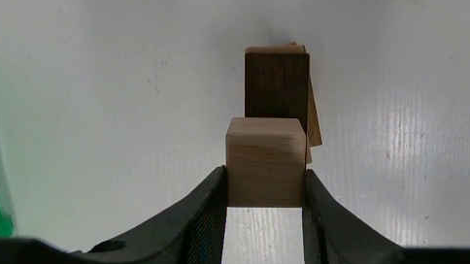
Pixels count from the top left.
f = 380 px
forward gap from the jaw tips along the tool axis to the light tan cube located at <265, 148>: 0.7 centimetres
